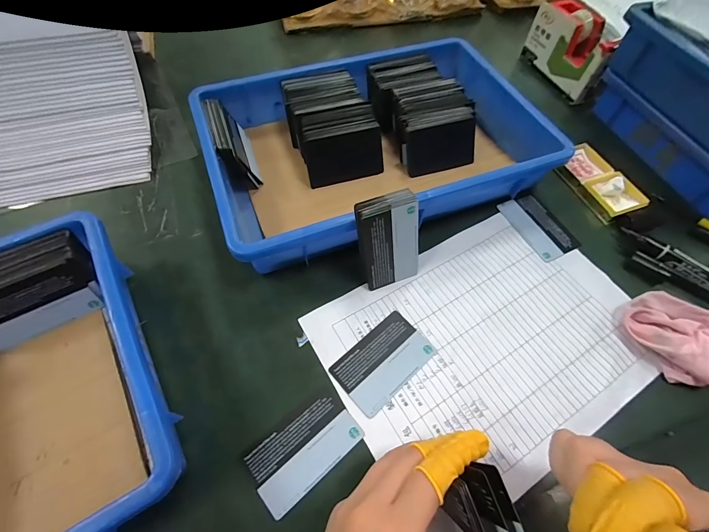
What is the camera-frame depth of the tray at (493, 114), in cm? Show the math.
Edges: (223, 233), (573, 142)
Actual size across the view ≈ 42.4 cm
Size in pixels = sqrt((573 - 223)^2 + (233 - 142)^2) = 362 px
Focal length ≈ 340 px
Distance from the camera = focal length * actual size / size in pixels = 340 * 42.4 / 362 = 39.8 cm
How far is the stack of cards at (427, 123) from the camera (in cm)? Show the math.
Edges: (419, 54), (419, 176)
Actual size across the view ≈ 15.4 cm
Size in pixels = 176 - 54 = 122 px
Distance from the camera = focal length * actual size / size in pixels = 340 * 15.4 / 122 = 42.9 cm
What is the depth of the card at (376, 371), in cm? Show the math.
Edges: (348, 397), (420, 332)
Actual size across the view ≈ 8.6 cm
Size in pixels = sqrt((420 - 348)^2 + (397 - 332)^2) = 97 px
Distance from the camera = focal length * actual size / size in pixels = 340 * 8.6 / 97 = 30.1 cm
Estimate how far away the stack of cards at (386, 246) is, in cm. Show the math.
Edges: (386, 194), (386, 286)
Actual size across the view ≈ 8.5 cm
Size in pixels = 286 - 194 = 92 px
Distance from the camera = focal length * actual size / size in pixels = 340 * 8.5 / 92 = 31.4 cm
